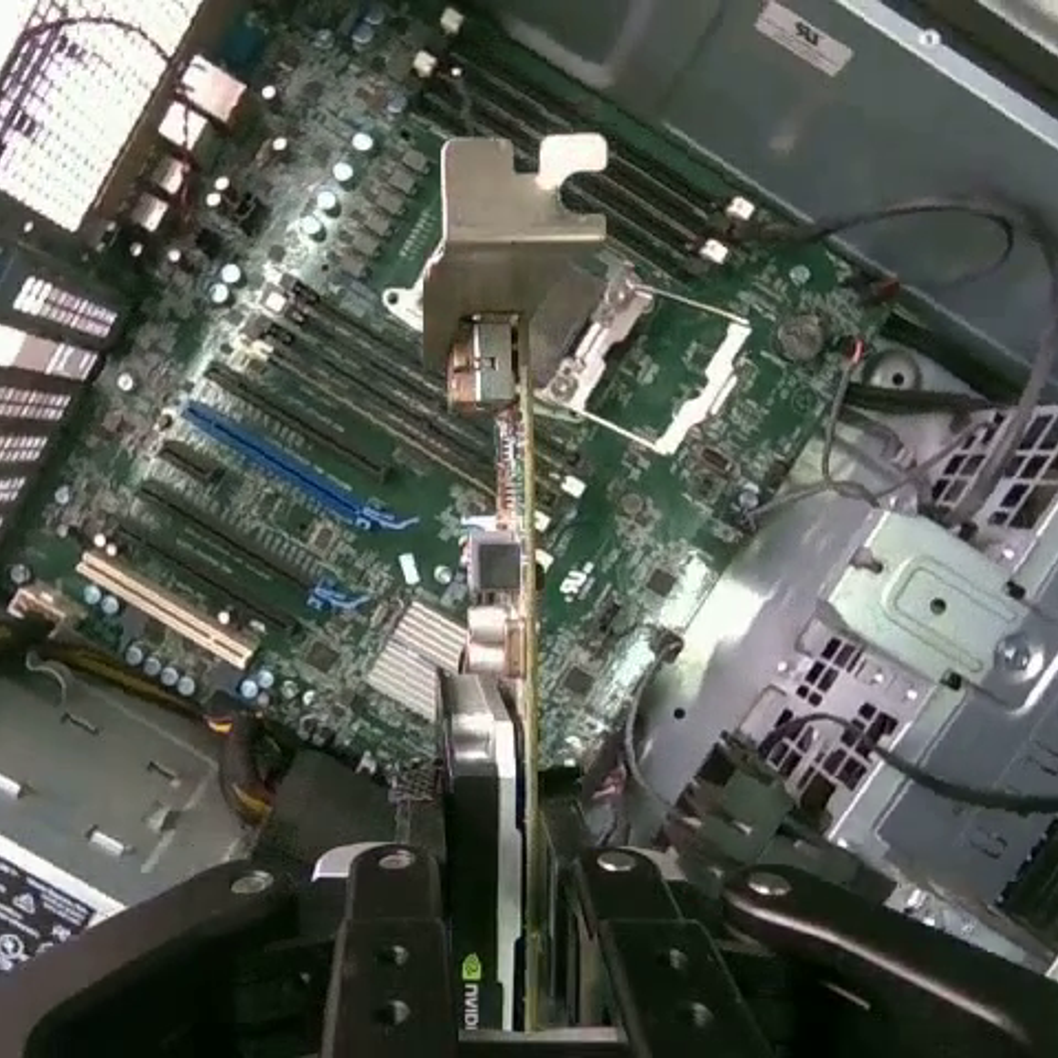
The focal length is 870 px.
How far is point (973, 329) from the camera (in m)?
0.375
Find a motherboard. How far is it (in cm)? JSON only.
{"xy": [261, 516], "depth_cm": 39.0}
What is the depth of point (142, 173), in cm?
35.9
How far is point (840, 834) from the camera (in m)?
0.325
